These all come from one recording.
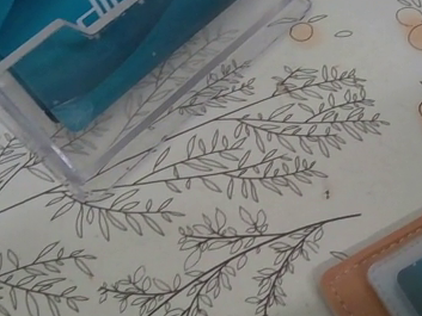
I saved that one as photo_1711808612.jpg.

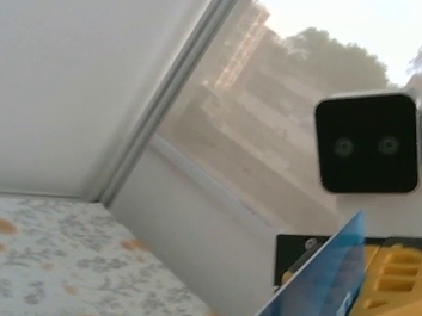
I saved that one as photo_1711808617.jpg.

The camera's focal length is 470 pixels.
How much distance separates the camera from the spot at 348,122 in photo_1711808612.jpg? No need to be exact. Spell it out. fifteen centimetres
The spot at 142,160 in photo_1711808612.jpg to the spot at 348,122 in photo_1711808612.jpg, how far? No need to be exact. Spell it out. seven centimetres
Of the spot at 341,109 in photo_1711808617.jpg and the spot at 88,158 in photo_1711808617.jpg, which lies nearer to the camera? the spot at 341,109 in photo_1711808617.jpg
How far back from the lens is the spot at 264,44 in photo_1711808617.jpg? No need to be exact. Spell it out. eighty-nine centimetres
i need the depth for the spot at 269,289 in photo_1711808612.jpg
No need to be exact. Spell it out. thirteen centimetres
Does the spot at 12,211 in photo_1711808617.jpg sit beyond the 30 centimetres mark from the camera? yes
